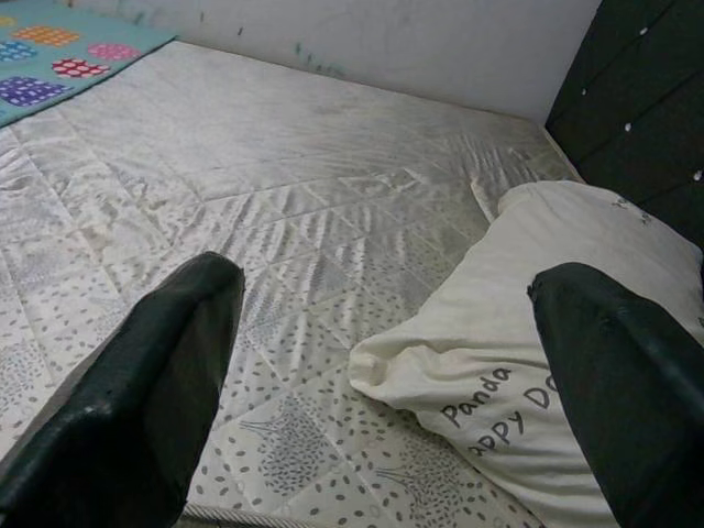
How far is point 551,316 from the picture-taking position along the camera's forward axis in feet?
0.319

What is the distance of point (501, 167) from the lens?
119.7 cm

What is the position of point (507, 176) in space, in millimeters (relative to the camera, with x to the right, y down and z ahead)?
(409, -219, 1161)

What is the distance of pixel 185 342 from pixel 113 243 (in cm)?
68.9

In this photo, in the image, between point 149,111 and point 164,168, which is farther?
point 149,111

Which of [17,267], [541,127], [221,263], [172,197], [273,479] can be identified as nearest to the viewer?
[221,263]

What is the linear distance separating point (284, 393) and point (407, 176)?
25.99 inches

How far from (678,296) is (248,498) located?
57.0 cm

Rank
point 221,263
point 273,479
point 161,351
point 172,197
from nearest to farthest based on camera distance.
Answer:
point 161,351 < point 221,263 < point 273,479 < point 172,197

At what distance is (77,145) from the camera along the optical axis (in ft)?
2.851

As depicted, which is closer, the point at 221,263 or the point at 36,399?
the point at 221,263

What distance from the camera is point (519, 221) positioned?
0.692 m

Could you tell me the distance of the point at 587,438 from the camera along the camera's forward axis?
8.4 centimetres

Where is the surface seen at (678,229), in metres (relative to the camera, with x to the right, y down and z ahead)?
(0.657, -0.064, 0.891)

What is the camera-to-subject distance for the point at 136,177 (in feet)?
2.689

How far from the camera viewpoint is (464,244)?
2.847ft

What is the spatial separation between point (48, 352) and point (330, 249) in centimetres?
41.9

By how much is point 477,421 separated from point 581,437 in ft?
1.320

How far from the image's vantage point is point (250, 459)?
0.459 m

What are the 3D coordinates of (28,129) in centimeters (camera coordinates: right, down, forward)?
(-63.3, -25.9, 88.0)

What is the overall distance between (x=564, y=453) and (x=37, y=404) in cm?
53.1

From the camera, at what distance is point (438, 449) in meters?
0.512

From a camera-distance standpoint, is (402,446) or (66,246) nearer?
(402,446)
